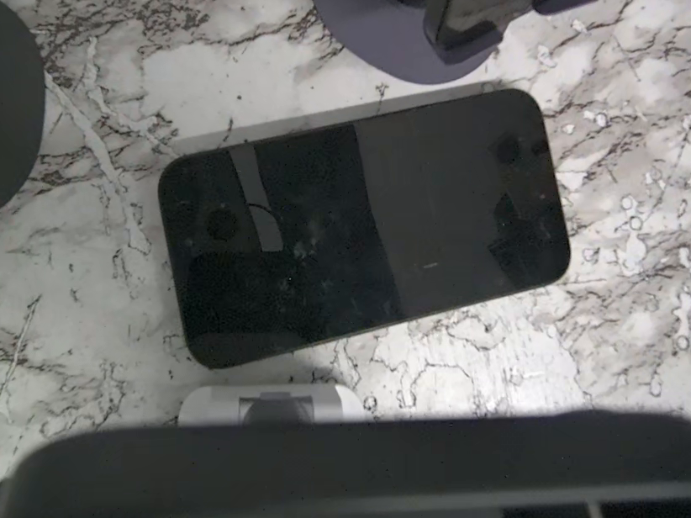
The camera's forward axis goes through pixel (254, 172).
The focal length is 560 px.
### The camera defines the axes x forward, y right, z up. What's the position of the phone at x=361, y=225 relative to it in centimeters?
20.7, 3.0, -1.2

